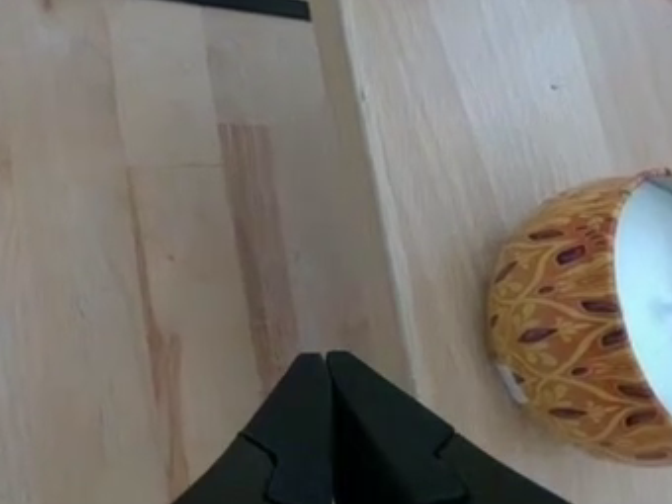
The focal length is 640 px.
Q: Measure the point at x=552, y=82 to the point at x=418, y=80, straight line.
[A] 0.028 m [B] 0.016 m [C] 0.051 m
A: C
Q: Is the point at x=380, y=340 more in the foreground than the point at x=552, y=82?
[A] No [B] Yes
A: B
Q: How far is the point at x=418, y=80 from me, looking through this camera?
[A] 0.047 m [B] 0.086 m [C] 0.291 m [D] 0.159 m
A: D
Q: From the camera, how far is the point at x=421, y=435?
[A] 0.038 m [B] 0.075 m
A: B
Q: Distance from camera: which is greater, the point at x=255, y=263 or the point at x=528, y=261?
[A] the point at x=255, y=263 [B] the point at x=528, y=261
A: A
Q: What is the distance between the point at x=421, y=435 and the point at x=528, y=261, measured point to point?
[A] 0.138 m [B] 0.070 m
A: B
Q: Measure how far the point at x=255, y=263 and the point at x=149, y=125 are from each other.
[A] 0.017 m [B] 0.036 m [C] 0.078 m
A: C
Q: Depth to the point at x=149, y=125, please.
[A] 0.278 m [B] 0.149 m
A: A
